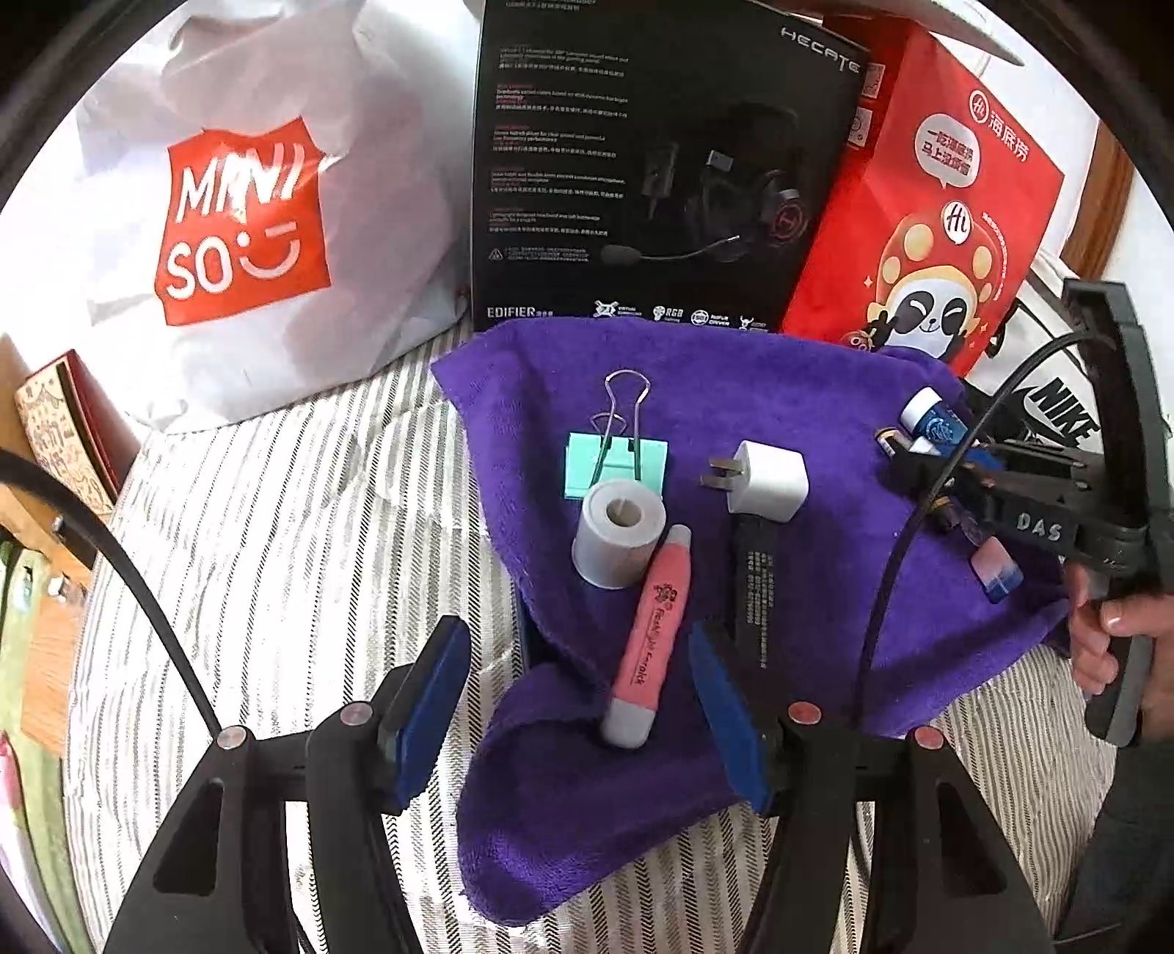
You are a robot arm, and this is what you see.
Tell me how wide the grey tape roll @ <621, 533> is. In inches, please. 1.1
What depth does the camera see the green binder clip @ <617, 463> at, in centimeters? 18.3
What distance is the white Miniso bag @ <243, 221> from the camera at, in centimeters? 10.4
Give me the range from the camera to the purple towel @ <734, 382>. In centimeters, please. 23.6
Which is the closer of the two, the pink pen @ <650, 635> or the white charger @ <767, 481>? pink pen
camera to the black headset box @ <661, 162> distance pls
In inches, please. 7.1
